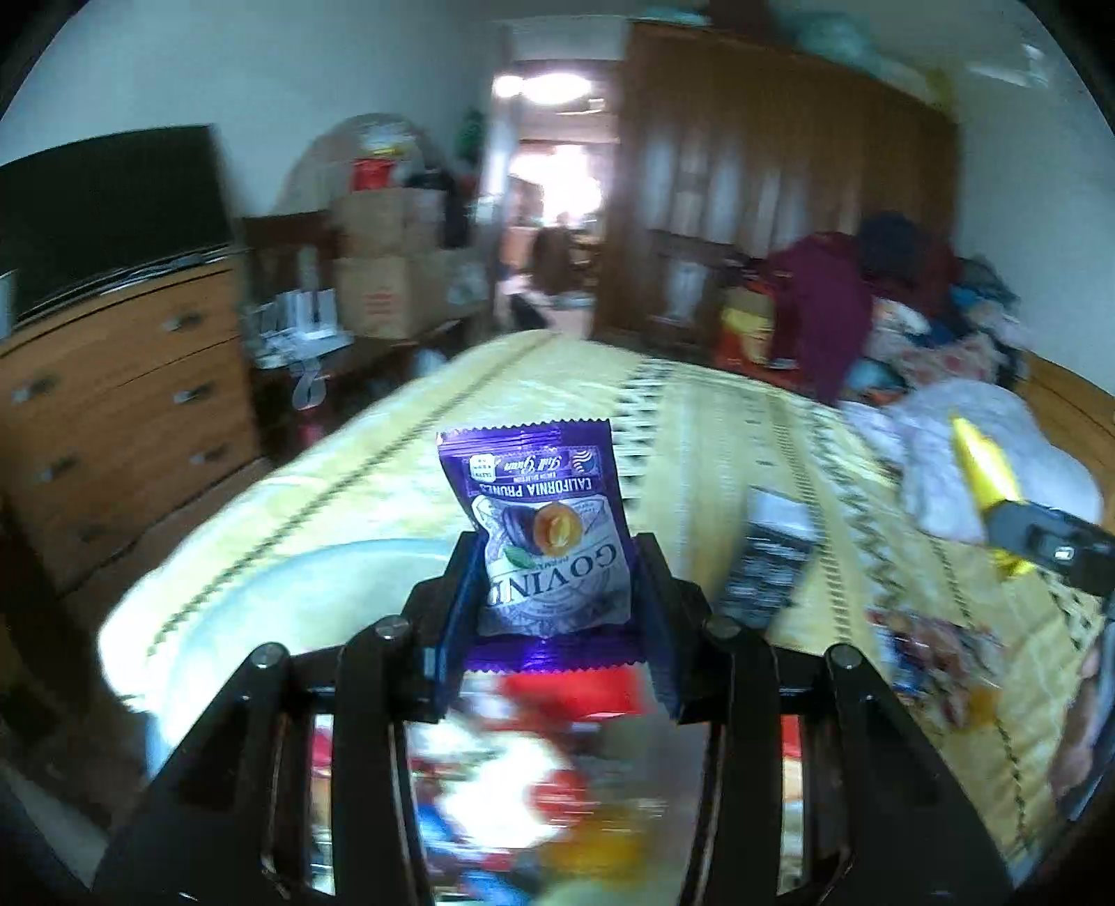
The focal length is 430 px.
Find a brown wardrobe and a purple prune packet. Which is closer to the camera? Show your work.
Brown wardrobe: pixel (749, 146), depth ≈ 153.7 cm
Purple prune packet: pixel (540, 488), depth ≈ 11.8 cm
Comparison: 11.8 < 153.7
Answer: purple prune packet
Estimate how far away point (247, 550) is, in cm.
40.6
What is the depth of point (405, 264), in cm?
140.0
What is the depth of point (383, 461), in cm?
62.3
